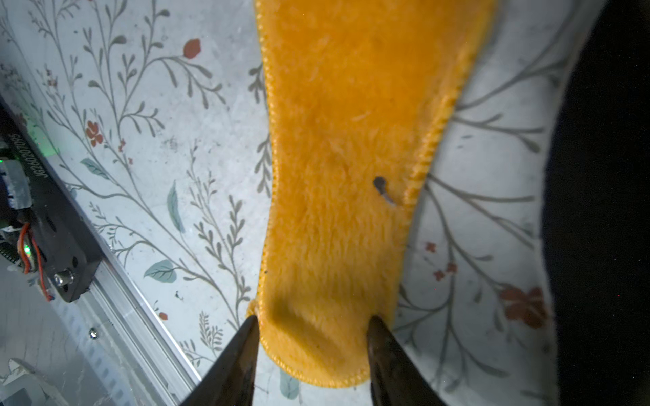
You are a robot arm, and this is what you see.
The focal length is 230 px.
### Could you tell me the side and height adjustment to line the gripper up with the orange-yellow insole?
17 mm right, 91 mm up

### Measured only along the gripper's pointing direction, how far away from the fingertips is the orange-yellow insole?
~24 mm

